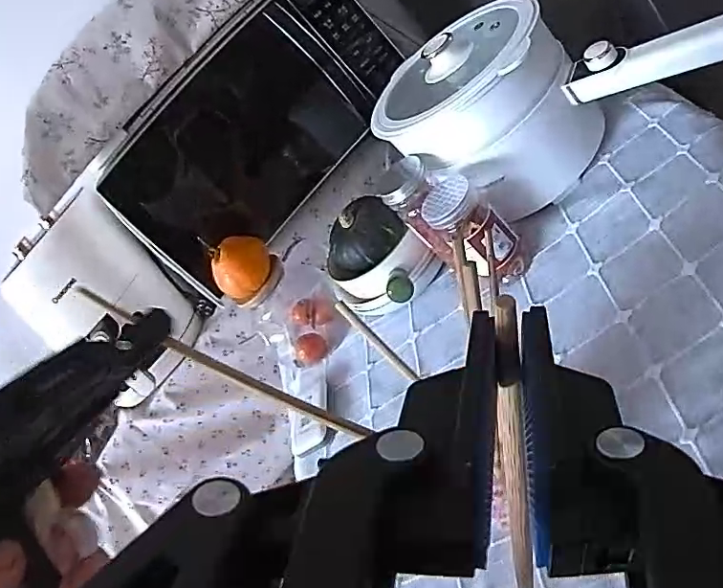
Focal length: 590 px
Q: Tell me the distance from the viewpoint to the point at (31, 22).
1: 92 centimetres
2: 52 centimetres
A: 1
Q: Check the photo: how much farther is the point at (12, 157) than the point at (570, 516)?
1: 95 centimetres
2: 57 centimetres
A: 1
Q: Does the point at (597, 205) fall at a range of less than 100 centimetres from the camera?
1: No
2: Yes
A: 2
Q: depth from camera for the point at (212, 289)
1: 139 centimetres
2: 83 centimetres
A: 2
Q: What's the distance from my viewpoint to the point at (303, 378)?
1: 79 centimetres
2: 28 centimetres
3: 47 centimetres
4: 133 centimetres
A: 1
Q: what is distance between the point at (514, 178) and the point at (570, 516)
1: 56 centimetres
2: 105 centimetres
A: 1
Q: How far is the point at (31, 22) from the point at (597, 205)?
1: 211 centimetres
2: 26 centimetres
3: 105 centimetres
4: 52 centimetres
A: 3
